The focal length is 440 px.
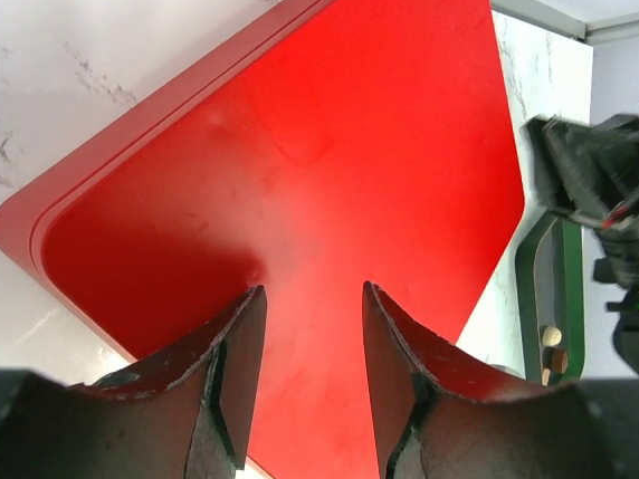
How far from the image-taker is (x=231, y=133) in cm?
13.7

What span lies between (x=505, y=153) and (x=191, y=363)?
0.26 m

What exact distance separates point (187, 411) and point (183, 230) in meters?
0.07

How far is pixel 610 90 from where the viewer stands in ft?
2.23

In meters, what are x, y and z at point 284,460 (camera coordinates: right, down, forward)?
(-0.014, 0.087, 0.171)

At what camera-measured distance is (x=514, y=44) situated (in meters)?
0.44

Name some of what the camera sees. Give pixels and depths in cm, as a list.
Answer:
- chocolate [553, 336]: 59.0 cm

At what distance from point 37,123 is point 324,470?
18.0cm

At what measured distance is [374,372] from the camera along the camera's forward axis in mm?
116

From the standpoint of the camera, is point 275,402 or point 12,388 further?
point 275,402

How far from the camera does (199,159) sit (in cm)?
13.0

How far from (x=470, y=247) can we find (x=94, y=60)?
0.706 feet

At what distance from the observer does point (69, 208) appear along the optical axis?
0.11 m

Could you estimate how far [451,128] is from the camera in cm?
22.9

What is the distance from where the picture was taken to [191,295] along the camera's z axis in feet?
0.44

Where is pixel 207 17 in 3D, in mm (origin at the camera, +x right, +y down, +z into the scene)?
(-52, -102, 199)

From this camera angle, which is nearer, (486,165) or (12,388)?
(12,388)
